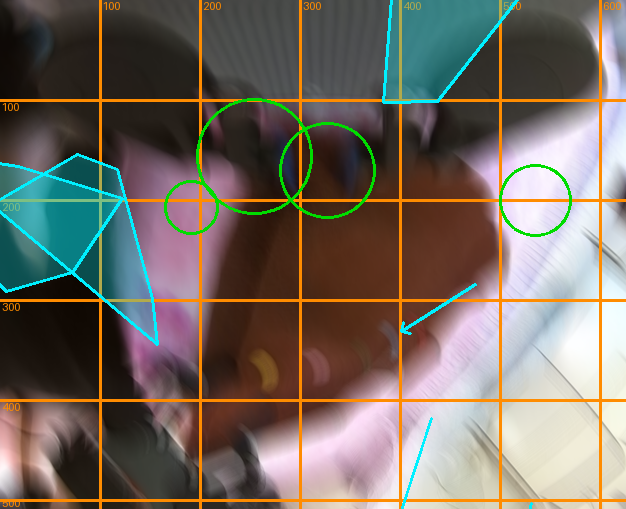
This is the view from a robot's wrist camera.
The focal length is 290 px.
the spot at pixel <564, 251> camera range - 591 mm
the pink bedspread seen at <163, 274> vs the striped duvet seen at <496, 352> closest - the pink bedspread
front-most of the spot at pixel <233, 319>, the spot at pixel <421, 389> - the spot at pixel <233, 319>
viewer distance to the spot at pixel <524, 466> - 1434 mm
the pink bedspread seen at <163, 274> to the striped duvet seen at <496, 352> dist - 886 mm
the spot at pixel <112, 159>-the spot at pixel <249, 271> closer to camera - the spot at pixel <249, 271>
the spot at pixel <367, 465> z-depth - 1038 mm
